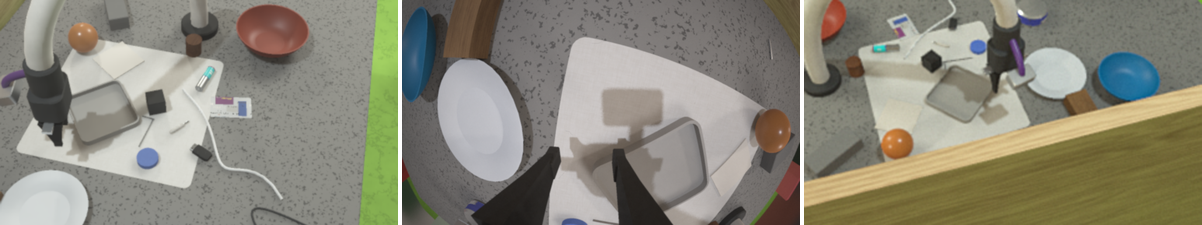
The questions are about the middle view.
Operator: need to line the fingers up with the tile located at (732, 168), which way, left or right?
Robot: Right.
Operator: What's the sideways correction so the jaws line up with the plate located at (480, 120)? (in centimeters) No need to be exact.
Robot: 14 centimeters to the left.
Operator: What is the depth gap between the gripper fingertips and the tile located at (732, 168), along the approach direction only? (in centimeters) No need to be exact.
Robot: 4 centimeters.
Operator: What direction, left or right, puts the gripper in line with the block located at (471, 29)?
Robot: Left.
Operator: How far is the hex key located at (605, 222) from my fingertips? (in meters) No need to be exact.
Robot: 0.15 meters.
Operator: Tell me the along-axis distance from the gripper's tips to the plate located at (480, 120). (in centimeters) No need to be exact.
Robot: 4 centimeters.
